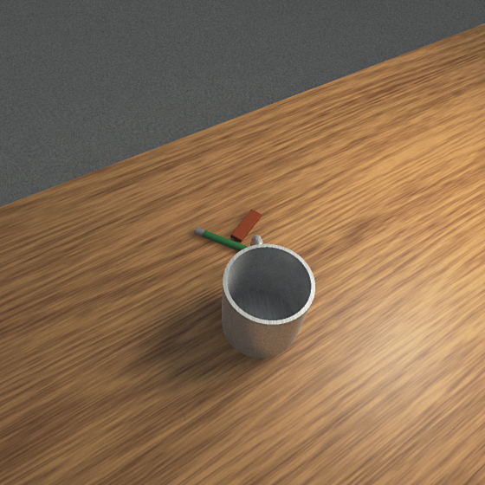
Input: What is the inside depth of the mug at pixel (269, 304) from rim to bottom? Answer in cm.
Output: 9.3 cm
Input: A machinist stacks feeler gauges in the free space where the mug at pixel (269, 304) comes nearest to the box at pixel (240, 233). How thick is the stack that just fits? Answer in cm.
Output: 4.8 cm
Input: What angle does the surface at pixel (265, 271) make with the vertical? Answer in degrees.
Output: 1°
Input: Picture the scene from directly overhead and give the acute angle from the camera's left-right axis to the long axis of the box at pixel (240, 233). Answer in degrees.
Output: 58°
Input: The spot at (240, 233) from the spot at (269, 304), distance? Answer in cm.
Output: 11.1 cm
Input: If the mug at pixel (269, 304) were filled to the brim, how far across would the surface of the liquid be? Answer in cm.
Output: 8.9 cm
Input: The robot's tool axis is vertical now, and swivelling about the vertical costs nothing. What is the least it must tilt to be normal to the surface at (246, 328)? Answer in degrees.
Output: 89°
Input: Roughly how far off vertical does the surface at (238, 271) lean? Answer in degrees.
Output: 1°
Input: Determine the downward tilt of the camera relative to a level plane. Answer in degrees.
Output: 54°
